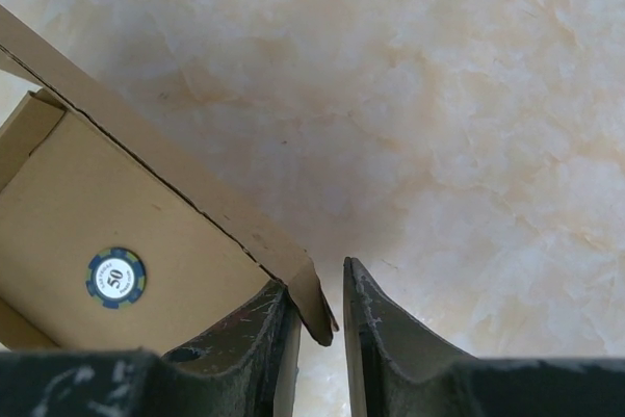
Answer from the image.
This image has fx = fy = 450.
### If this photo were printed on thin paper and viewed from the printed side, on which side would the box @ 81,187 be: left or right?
left

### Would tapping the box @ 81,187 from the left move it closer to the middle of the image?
yes

